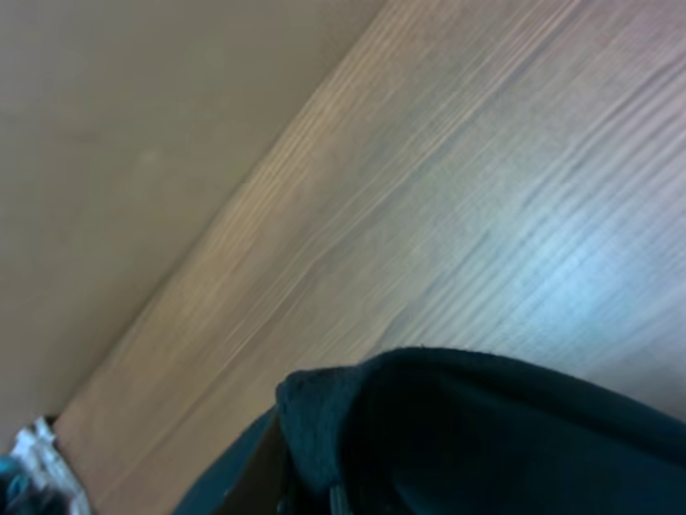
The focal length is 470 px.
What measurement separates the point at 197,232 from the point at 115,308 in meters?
0.158

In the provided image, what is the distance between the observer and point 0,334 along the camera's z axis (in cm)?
51.9

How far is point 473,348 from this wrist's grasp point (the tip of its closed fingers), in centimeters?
32.2

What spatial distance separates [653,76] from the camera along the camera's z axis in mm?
353

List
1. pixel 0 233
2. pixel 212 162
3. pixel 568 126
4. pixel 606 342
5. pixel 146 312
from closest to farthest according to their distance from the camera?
pixel 606 342
pixel 568 126
pixel 0 233
pixel 212 162
pixel 146 312

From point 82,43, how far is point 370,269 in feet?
1.028

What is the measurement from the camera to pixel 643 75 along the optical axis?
356mm

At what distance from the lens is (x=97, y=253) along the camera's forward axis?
0.516m

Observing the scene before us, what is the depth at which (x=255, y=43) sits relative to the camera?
43.9 centimetres

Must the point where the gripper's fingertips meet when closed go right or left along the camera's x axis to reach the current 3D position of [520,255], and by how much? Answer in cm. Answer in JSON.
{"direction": "right", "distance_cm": 15.0}

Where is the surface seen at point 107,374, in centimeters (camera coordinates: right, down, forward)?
(-34.9, 17.3, 66.4)

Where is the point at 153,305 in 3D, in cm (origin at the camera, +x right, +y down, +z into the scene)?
(-26.4, 6.7, 62.9)

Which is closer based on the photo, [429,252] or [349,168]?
[429,252]

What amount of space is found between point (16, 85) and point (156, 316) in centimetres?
35.2

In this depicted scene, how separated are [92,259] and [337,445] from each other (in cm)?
53.4

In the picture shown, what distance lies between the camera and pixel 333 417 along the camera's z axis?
0.082 metres

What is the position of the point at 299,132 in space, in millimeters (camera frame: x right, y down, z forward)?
(-51, -144, 531)

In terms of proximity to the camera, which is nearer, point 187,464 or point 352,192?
point 352,192

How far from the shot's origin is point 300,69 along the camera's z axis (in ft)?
1.616

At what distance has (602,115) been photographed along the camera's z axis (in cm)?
36.7

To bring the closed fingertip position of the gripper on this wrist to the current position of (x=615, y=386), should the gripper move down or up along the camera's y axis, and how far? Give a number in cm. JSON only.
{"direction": "down", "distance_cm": 5.7}

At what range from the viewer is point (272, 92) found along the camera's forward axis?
0.494 metres

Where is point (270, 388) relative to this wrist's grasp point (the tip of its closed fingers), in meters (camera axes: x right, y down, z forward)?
(-0.072, 0.107, 0.404)

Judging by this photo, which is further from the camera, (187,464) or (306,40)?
(187,464)

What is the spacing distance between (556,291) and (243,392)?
0.341m

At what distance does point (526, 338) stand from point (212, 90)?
1.194ft

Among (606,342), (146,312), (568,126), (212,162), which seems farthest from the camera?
(146,312)
